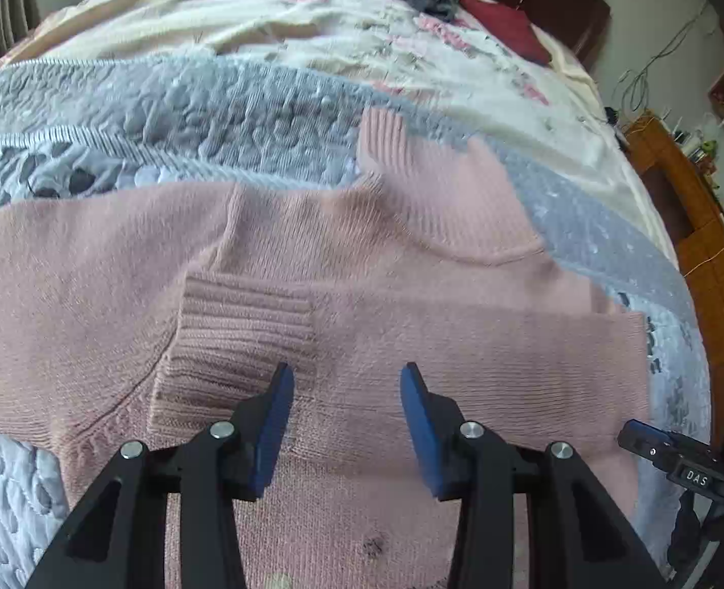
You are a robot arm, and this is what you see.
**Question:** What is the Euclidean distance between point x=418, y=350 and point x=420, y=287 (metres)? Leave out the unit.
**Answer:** 0.047

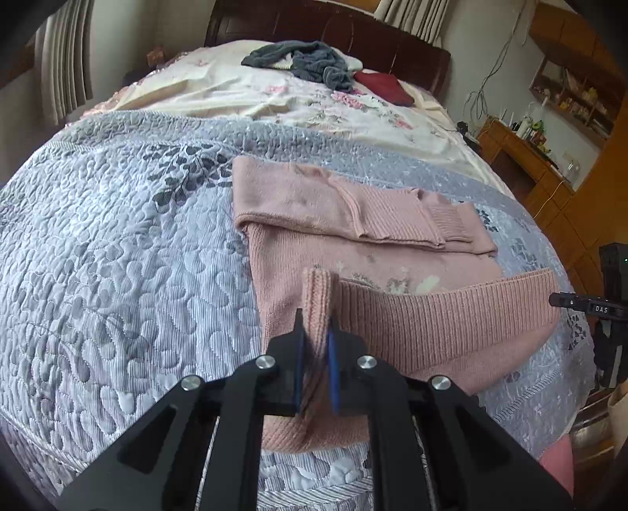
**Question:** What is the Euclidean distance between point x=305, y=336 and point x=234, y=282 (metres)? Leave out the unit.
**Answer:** 0.149

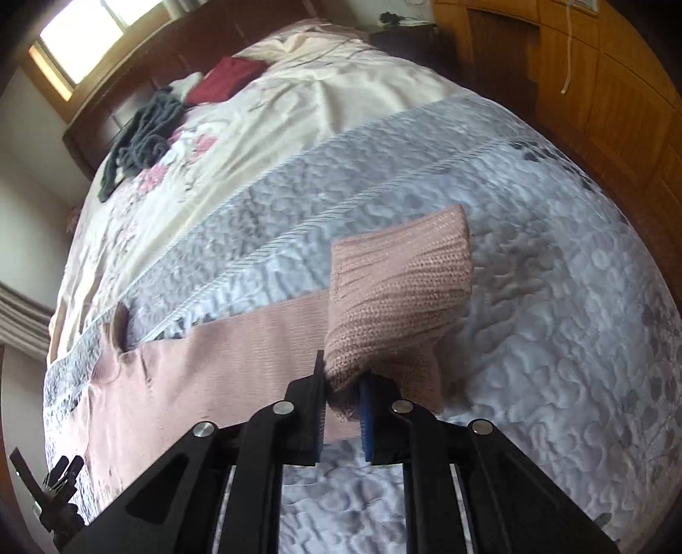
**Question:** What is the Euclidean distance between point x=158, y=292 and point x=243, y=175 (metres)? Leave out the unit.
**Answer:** 0.249

